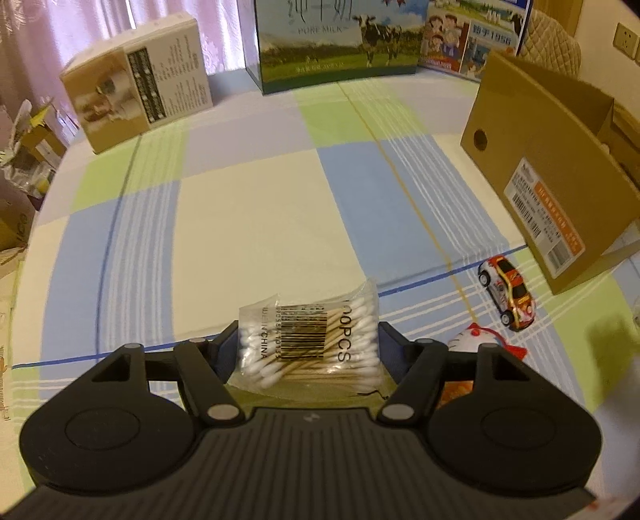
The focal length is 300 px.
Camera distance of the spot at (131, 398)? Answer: 5.7 centimeters
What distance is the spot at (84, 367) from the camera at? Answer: 17.0 centimeters
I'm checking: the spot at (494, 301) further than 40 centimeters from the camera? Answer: no
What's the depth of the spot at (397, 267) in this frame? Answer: 22.2 centimeters
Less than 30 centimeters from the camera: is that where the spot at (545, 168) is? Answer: yes
